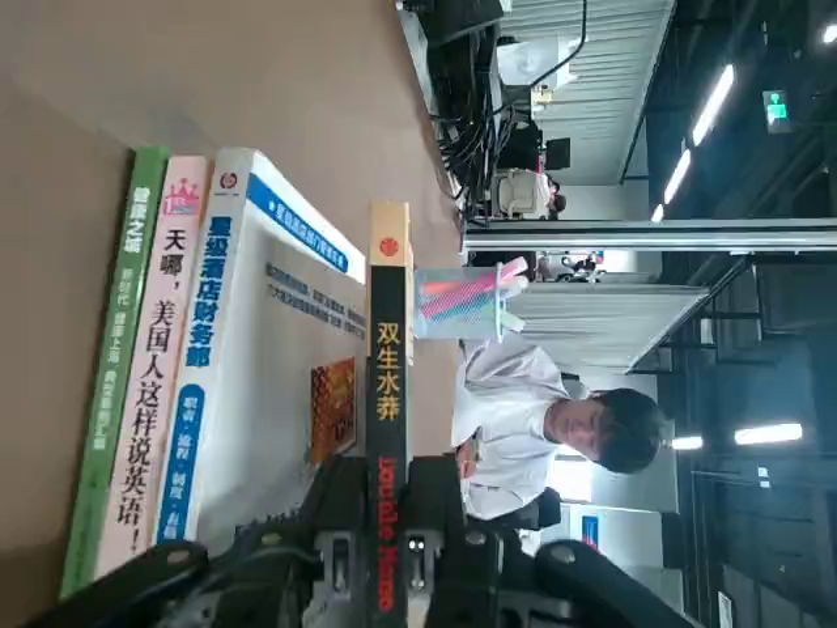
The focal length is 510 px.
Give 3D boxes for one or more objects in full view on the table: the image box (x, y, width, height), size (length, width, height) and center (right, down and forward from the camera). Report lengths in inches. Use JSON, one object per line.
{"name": "pink book", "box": [95, 156, 116, 422], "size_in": [5.2, 0.1, 1.1], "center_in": [-3.6, 0.5, 6.4]}

